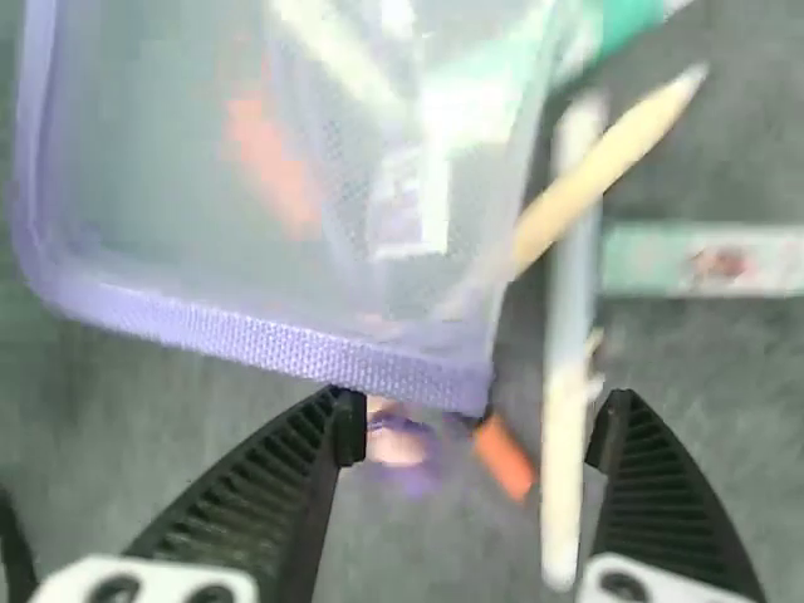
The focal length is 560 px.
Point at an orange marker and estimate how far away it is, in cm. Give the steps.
Location: (504, 460)
Opposite edges: (481, 424), (527, 491)
Span in the image = √((527 - 481)² + (491 - 424)²) = 81 px
True span ≈ 2.6 cm
Distance from the camera = focal length × true span / span in the image = 560 × 2.6 / 81 = 18.0 cm
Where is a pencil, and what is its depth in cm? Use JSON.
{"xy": [603, 151], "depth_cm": 14.5}
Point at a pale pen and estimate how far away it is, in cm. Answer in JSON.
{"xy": [567, 376], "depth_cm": 16.2}
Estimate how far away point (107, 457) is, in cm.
18.2
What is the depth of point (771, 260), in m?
0.147
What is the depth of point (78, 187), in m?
0.146
